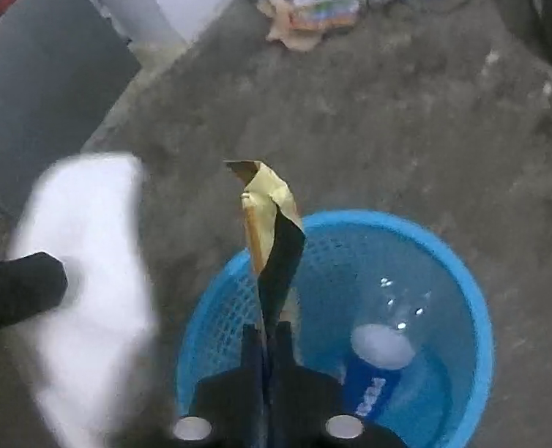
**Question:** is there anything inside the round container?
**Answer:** yes, there are some items inside it.

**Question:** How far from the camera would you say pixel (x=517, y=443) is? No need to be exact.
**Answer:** 40 cm

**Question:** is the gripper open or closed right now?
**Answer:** closed on a wrapper

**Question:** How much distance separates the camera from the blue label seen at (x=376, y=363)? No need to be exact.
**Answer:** 37 cm

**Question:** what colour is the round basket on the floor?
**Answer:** the basket is blue.

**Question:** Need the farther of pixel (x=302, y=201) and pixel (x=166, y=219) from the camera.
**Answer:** pixel (x=166, y=219)

